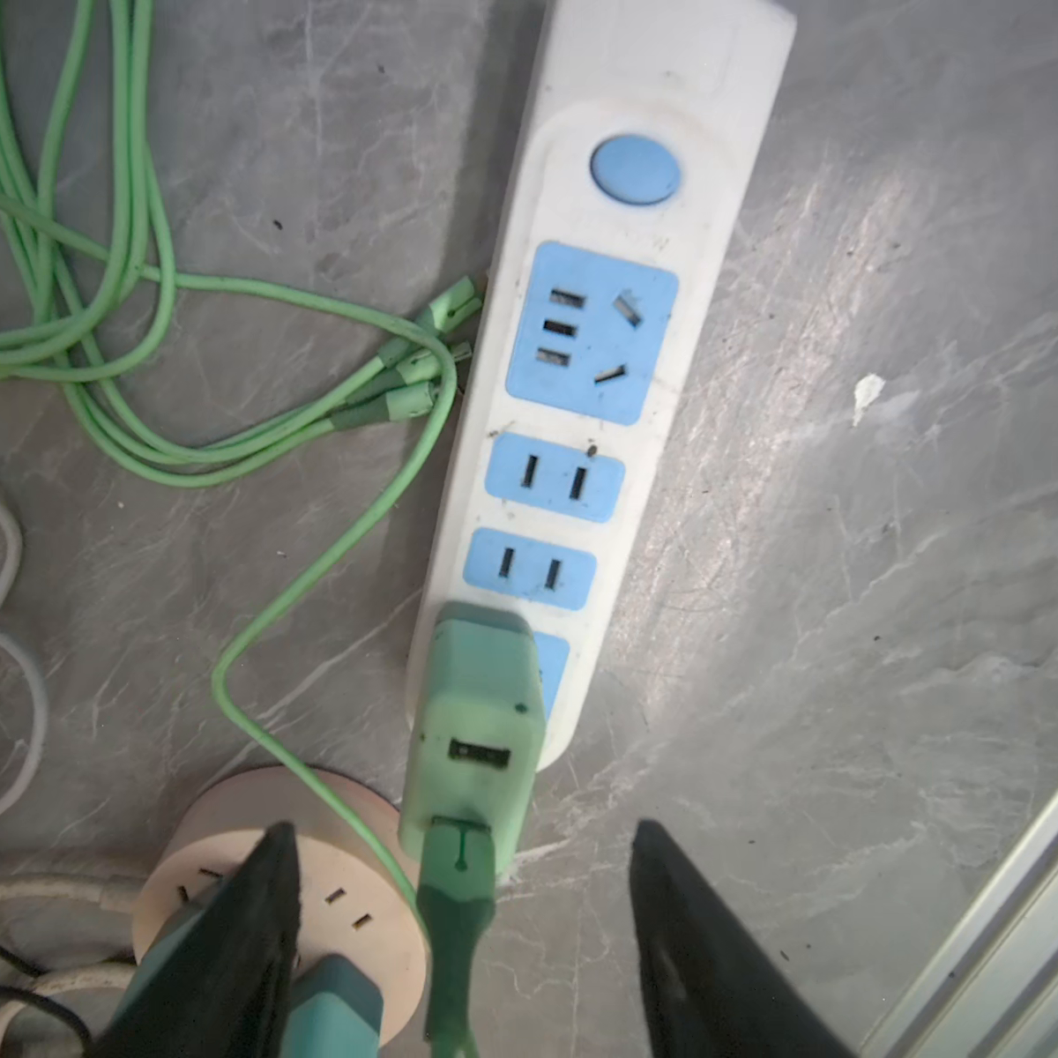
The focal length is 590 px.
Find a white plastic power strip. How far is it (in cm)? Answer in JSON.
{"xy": [655, 75], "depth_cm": 12.6}
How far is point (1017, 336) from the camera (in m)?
0.16
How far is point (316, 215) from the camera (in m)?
0.16
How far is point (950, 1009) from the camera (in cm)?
23.2
